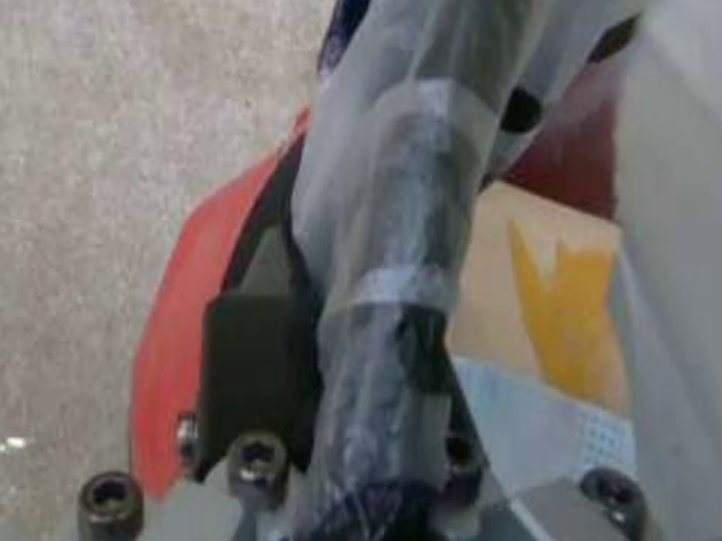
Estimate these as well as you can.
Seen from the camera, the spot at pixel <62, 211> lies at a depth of 17 in.
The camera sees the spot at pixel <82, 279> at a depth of 16 in.
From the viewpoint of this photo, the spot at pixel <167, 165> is 19 in away.
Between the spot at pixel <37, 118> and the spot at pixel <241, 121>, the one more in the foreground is the spot at pixel <37, 118>.
